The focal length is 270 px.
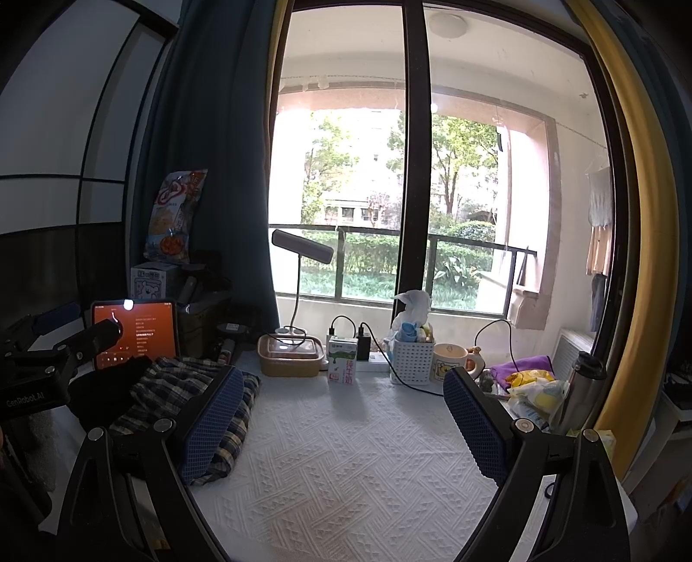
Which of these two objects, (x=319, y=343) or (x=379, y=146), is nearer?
(x=319, y=343)

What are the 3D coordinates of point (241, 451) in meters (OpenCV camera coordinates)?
(-0.167, 0.255, 0.362)

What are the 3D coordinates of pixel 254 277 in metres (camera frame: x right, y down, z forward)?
(-0.233, -0.049, 0.669)

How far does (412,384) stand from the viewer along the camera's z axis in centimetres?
60.9

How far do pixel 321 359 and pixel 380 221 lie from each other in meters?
1.314

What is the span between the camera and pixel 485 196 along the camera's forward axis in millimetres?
1850

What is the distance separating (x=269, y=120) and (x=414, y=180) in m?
0.404

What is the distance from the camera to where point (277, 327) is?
73.0 cm

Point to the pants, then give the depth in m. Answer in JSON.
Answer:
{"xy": [170, 386], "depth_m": 0.393}

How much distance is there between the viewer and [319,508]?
27.3 cm

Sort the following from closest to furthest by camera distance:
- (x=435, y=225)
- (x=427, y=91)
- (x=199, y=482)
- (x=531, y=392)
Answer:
(x=199, y=482), (x=531, y=392), (x=427, y=91), (x=435, y=225)

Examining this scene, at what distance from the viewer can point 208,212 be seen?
28.44 inches

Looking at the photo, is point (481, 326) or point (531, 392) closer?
point (531, 392)

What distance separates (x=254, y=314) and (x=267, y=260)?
150 millimetres

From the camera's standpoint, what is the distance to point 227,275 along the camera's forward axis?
72.6 cm

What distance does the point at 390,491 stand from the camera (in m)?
0.306

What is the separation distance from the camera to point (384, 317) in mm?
1926

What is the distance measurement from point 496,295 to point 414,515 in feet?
7.214
